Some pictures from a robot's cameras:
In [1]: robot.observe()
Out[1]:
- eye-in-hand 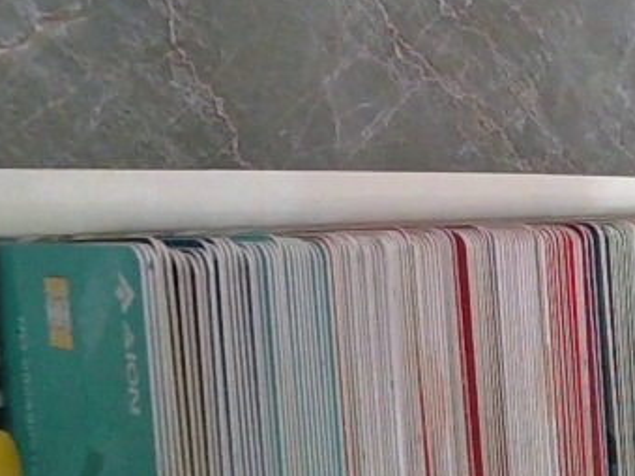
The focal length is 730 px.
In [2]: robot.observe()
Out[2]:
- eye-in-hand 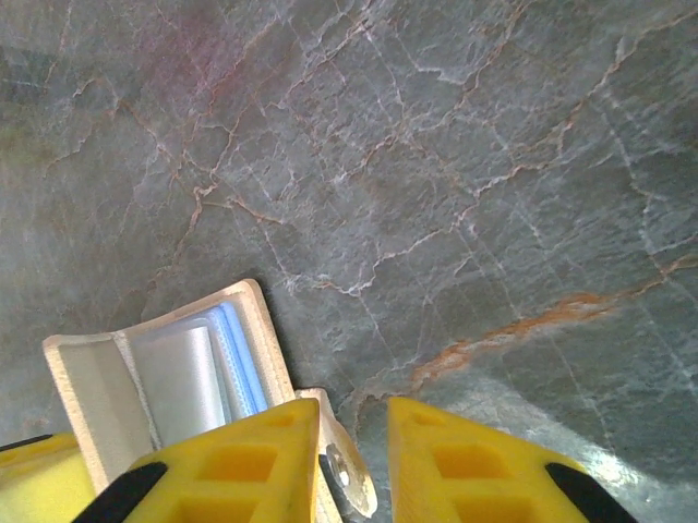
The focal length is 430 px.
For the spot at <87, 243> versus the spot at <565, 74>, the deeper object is the spot at <87, 243>.
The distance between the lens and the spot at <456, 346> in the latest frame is 0.108 metres.
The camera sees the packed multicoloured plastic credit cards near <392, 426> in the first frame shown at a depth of 0.113 metres.
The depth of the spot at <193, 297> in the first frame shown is 0.098 metres.
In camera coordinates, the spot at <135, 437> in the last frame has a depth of 0.143 metres.
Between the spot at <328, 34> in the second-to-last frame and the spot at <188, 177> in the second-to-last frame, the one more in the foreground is the spot at <188, 177> in the second-to-last frame.
